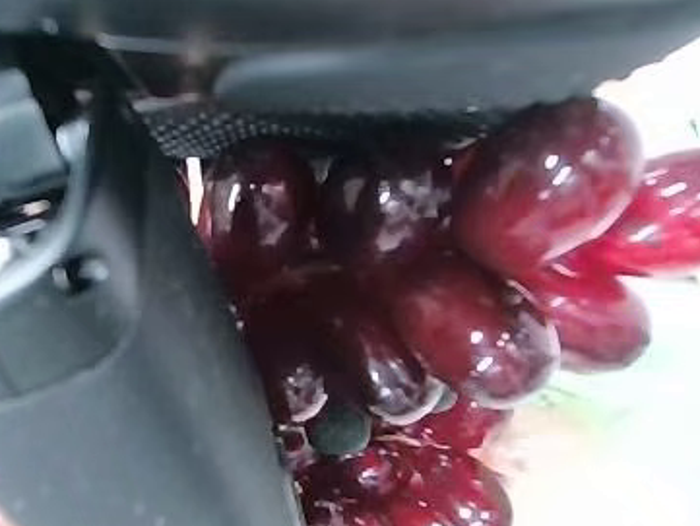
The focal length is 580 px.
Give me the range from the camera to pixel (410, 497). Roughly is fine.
14 cm

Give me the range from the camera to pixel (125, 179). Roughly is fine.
6 cm

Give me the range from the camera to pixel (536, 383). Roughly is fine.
10 cm

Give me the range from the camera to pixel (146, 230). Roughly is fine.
6 cm

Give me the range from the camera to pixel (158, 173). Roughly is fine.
6 cm

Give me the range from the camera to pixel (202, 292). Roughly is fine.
7 cm

